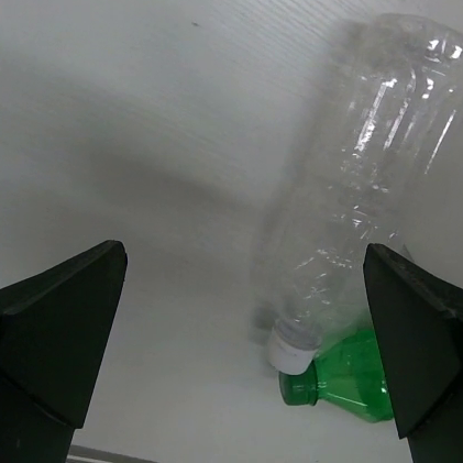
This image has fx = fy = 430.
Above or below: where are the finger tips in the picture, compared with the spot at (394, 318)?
above
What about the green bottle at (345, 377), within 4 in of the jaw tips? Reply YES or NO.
NO
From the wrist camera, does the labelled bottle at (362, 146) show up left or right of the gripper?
right
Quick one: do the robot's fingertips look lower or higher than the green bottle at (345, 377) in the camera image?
higher
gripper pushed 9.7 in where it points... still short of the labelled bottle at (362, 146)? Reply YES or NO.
NO
